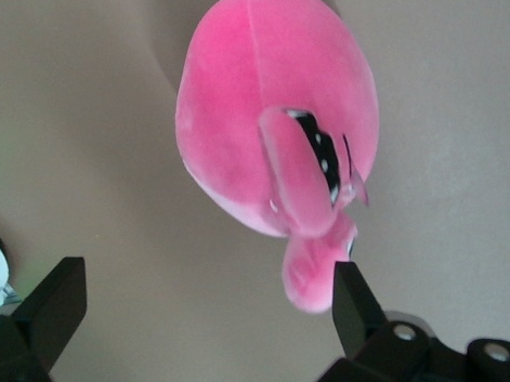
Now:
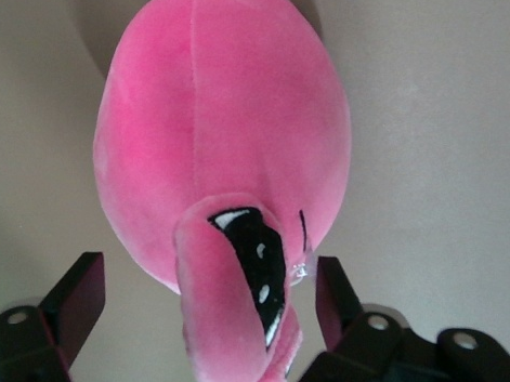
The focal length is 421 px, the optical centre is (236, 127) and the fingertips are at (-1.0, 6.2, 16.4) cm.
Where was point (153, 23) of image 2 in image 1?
[219, 15]
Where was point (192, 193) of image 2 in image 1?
[264, 106]
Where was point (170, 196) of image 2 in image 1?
[246, 122]
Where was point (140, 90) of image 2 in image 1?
[215, 59]
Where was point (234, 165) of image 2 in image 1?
[293, 95]
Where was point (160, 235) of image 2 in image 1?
[240, 159]
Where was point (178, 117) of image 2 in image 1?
[246, 71]
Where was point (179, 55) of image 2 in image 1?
[241, 31]
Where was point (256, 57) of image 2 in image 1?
[297, 27]
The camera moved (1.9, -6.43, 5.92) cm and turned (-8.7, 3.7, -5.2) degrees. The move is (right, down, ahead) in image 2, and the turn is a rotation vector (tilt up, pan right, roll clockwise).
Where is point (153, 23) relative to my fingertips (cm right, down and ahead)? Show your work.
Match in image 1: (219, 15)
Lens distortion: small
With the camera's turn undone = (219, 15) rotated by (8.7, -3.7, 5.2) degrees = (204, -60)
Shift in y = -60 - 23 = -83 px
Pixels from centre = -60 - 127 = -187 px
Depth = (focal length * move down - pixels from centre * move ahead) / shift = (421 * (-6.43) - (-187) * 5.92) / (-83) = (-2707.03 - (-1107.04)) / (-83) = -1599.99 / (-83) = 19.3 cm
Right of the camera = (x - centre x) * depth / focal length = (153 - 236) * 19.3 / 421 = -3.8 cm
Down from the camera = (y - centre y) * depth / focal length = (23 - 127) * 19.3 / 421 = -4.8 cm
From the fingertips = (right, down, depth) - fingertips = (-3.8, -4.8, 19.3) - (-1.0, 6.2, 16.4) = (-2.8, -11.0, 2.9) cm
If I closed now, would that point be between the fingertips? no
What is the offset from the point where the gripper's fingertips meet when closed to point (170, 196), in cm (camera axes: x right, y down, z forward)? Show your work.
Match in image 1: (246, 122)
Lens distortion: small
With the camera's turn undone = (246, 122) rotated by (8.7, -3.7, 5.2) degrees = (222, 57)
Shift in y = 57 - 196 = -139 px
Pixels from centre = 57 - 127 = -70 px
Depth = (focal length * move down - pixels from centre * move ahead) / shift = (421 * (-6.43) - (-70) * 5.92) / (-139) = (-2707.03 - (-414.4)) / (-139) = -2292.63 / (-139) = 16.5 cm
Right of the camera = (x - centre x) * depth / focal length = (170 - 236) * 16.5 / 421 = -2.6 cm
Down from the camera = (y - centre y) * depth / focal length = (196 - 127) * 16.5 / 421 = 2.7 cm
From the fingertips = (right, down, depth) - fingertips = (-2.6, 2.7, 16.5) - (-1.0, 6.2, 16.4) = (-1.6, -3.5, 0.1) cm
If I closed now, would that point be between the fingertips? no
